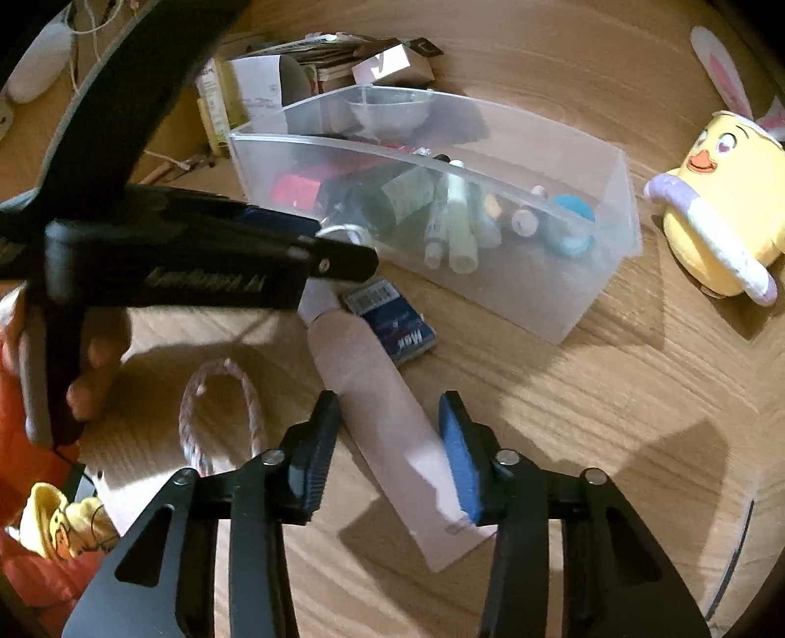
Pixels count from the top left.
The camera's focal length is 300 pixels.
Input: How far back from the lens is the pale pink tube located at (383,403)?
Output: Roughly 11.3 centimeters
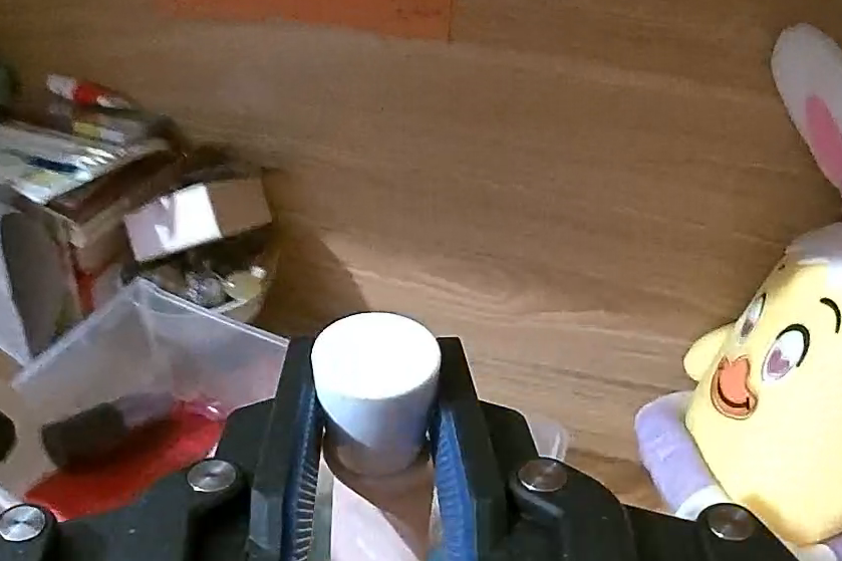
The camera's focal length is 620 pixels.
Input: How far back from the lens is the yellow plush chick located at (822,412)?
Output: Roughly 19.9 centimeters
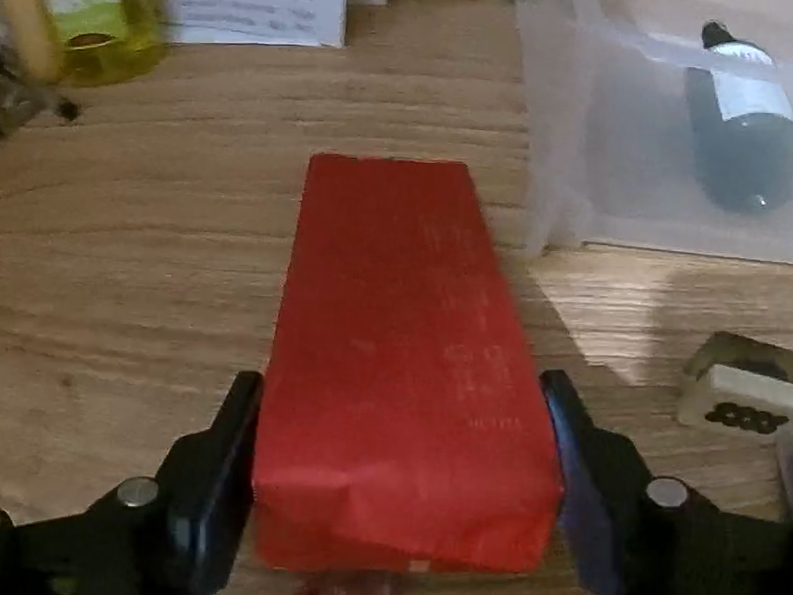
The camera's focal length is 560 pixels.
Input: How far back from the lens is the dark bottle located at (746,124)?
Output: Roughly 11.8 centimeters
